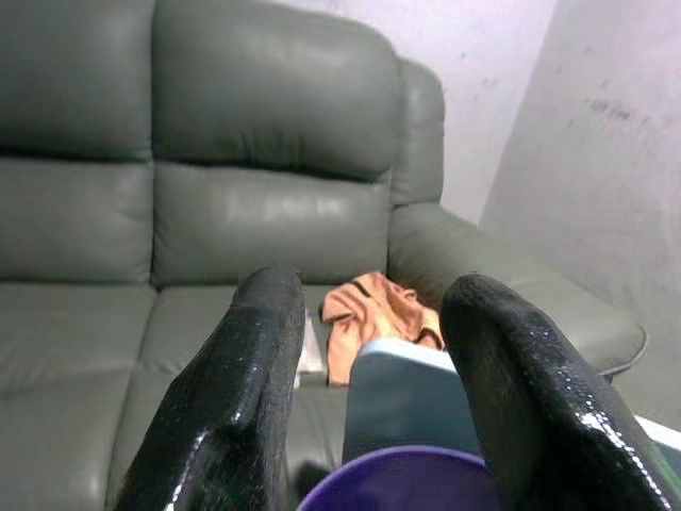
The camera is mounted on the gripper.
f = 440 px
| foreground pick, the spot at column 104, row 155 vs the spot at column 417, row 124 | the spot at column 104, row 155 |
| the spot at column 117, row 479 camera depth | 48.9 cm |
| larger camera distance the spot at column 20, row 267 or the spot at column 329, row 405 | the spot at column 20, row 267 |
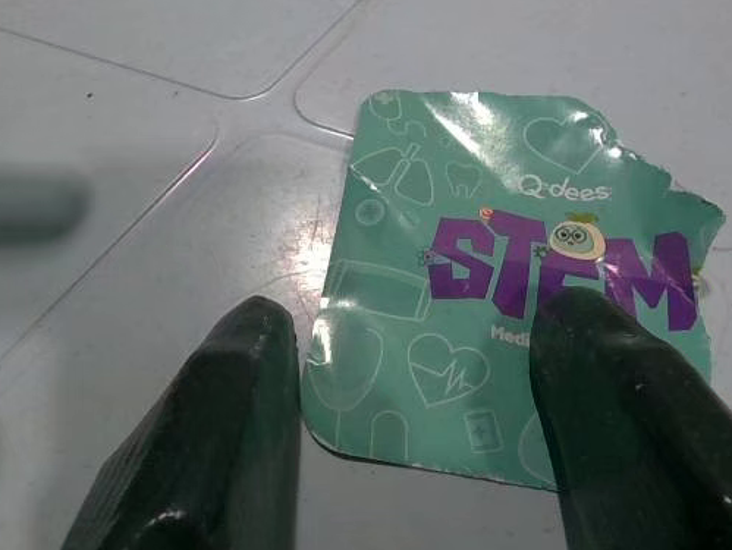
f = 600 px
| foreground pick, the spot at column 723, row 260 vs the spot at column 665, row 41 | the spot at column 723, row 260 |
| the spot at column 701, row 75 camera depth | 15.2 cm |
| larger camera distance the spot at column 129, row 9 or the spot at column 641, row 258 | the spot at column 129, row 9 |
